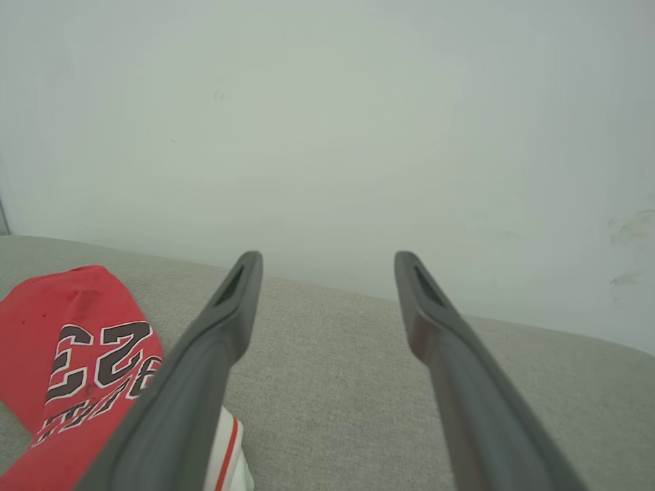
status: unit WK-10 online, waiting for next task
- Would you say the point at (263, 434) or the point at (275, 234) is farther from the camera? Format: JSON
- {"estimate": "point at (275, 234)"}
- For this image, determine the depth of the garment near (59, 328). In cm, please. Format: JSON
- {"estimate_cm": 31.3}
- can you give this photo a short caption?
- red jersey lying on a grey surface
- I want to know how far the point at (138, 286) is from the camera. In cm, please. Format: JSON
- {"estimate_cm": 42.3}
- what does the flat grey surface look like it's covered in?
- woven fabric
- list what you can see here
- red jersey, grey fabric surface, pale wall, two gripper fingers
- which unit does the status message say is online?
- WK-10
